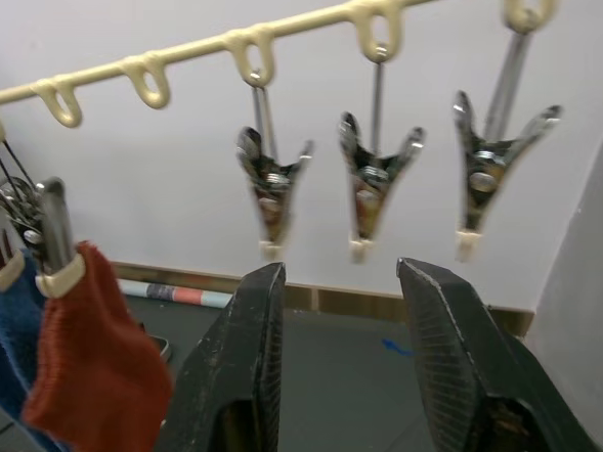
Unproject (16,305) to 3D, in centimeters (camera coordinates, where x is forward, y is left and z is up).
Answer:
(19.5, 14.0, -3.9)

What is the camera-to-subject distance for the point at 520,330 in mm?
1082

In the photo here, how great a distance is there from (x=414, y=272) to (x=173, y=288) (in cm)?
127.1

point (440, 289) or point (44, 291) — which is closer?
point (440, 289)

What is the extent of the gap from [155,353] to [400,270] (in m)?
0.204

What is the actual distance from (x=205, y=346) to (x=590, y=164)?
3.099ft

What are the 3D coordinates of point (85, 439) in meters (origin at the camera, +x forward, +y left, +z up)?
(0.198, 0.109, -0.107)

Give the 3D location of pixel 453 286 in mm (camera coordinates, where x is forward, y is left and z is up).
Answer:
(78, -30, -12)

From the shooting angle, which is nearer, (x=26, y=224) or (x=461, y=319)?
(x=461, y=319)

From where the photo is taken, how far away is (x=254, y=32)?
6.82 inches

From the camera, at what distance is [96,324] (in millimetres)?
207

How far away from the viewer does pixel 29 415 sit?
17.4 centimetres

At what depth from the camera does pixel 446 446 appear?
70 mm

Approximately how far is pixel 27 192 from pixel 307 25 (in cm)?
14.1

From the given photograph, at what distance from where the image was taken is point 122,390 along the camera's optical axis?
223mm

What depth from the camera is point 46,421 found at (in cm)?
17.7

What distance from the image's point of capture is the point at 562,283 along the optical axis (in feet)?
2.986

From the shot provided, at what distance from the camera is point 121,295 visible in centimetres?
23.5

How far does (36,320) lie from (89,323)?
0.088ft
